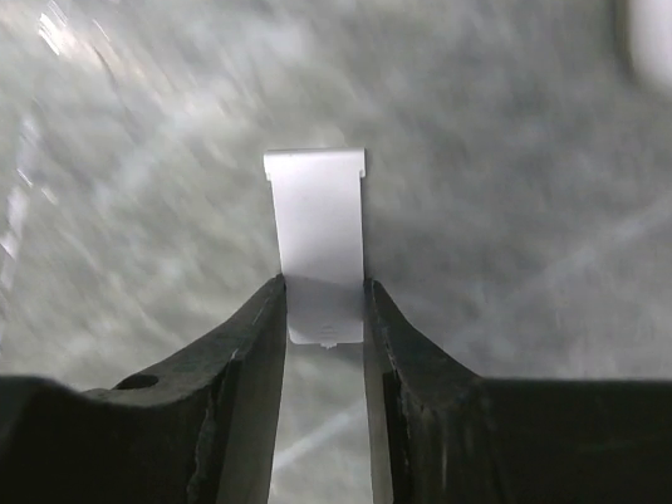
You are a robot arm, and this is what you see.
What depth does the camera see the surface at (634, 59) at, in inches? 4.0 inches
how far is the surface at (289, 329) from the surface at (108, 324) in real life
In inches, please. 2.4 inches
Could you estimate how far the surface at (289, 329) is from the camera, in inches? 6.3 inches
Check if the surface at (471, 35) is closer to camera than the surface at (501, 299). Yes
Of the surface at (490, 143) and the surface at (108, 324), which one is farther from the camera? The surface at (108, 324)
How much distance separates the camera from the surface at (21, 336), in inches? 6.6 inches
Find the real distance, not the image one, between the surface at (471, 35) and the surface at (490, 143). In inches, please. 1.1 inches
